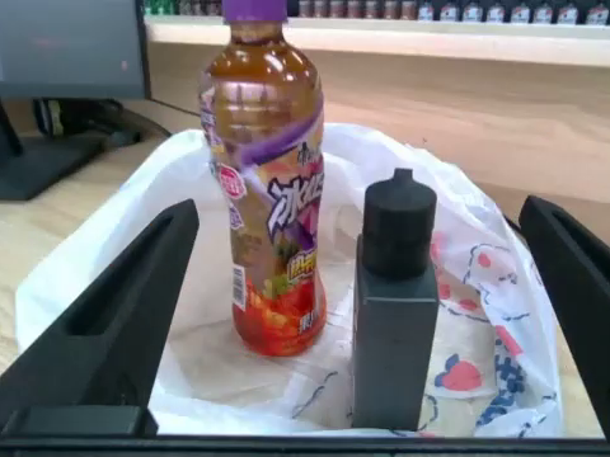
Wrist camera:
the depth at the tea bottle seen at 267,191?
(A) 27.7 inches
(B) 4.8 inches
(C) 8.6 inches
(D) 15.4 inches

(C)

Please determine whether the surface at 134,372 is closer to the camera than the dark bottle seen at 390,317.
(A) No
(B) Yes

(B)

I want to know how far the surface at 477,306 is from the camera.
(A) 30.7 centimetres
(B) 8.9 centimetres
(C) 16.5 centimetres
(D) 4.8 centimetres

(A)

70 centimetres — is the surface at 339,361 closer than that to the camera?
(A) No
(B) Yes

(B)

